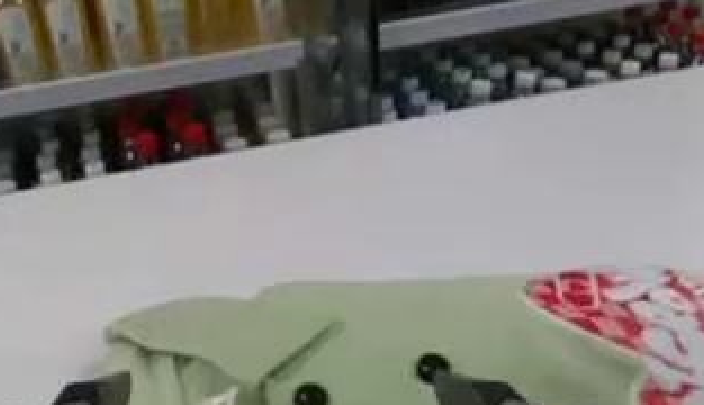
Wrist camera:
- pixel (608, 102) z-depth (metres): 0.63
- pixel (41, 66) z-depth (metres): 0.99
- pixel (369, 212) z-depth (metres): 0.49
- pixel (410, 331) z-depth (metres): 0.33
- pixel (235, 120) z-depth (metres): 1.27
